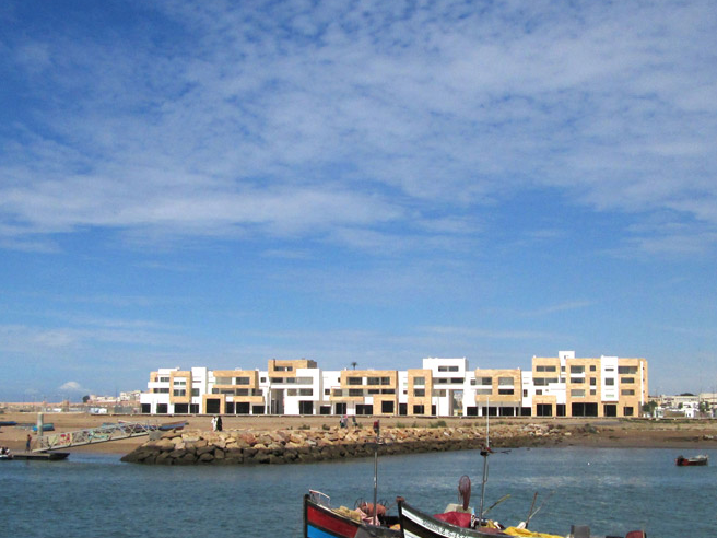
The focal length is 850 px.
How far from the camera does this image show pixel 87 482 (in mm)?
55301

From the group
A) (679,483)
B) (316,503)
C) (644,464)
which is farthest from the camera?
(644,464)

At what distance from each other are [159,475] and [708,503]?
3687cm

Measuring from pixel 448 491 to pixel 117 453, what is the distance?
3728 centimetres

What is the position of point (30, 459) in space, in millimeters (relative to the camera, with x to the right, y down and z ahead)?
(-27207, 15953, 70437)

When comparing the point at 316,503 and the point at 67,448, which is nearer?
the point at 316,503

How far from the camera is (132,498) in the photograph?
155 ft

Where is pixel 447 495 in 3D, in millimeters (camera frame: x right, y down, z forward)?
(5519, 14085, 51563)

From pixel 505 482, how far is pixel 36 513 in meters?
32.0

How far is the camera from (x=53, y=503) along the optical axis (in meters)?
44.7

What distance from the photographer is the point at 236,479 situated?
58.0 metres

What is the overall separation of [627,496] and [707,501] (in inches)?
184

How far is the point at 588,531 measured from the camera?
27181 millimetres

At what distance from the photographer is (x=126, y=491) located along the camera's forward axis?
166 ft

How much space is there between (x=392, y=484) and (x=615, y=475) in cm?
1937

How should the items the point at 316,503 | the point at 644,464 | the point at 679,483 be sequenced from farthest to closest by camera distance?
the point at 644,464 → the point at 679,483 → the point at 316,503

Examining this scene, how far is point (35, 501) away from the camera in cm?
4556

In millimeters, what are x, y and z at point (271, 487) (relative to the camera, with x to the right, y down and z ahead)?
(-5471, 13877, 53156)

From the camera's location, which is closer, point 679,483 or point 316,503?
point 316,503

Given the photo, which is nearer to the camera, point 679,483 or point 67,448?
point 679,483

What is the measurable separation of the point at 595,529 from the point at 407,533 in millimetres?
13878

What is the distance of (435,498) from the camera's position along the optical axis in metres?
50.0

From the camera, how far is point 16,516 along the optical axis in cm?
3980
